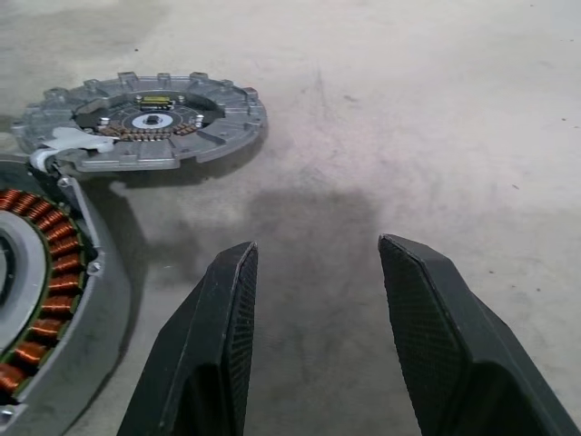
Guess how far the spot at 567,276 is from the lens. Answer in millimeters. Around 124 millimeters.
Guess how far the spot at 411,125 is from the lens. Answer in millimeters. Around 169 millimeters.
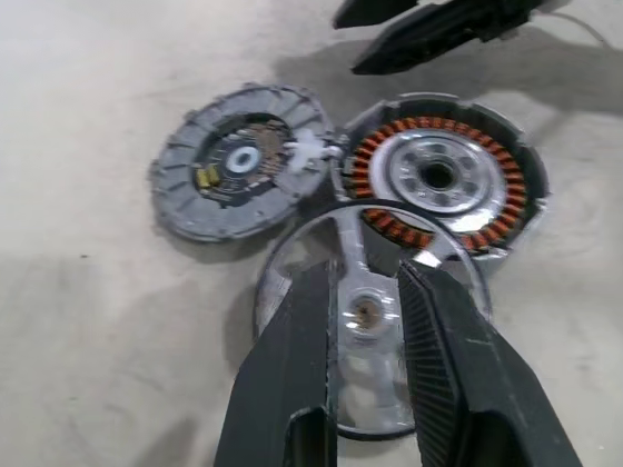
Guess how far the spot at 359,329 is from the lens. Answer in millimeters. Around 146 millimeters.
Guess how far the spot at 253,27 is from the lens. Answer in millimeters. Around 287 millimeters.
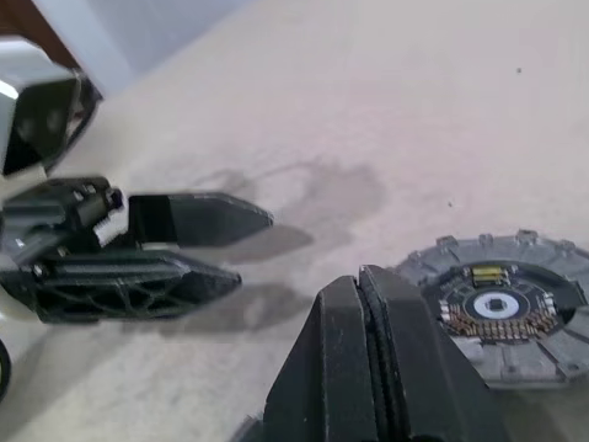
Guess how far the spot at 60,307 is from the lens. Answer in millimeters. Around 203 millimeters.
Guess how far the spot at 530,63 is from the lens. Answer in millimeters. Around 301 millimeters.
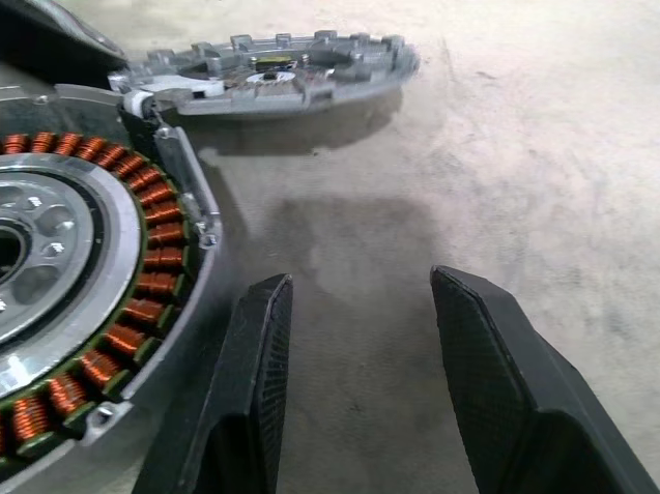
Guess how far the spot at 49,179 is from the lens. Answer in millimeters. Around 91 millimeters.
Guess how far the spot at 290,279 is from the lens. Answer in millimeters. Around 101 millimeters.
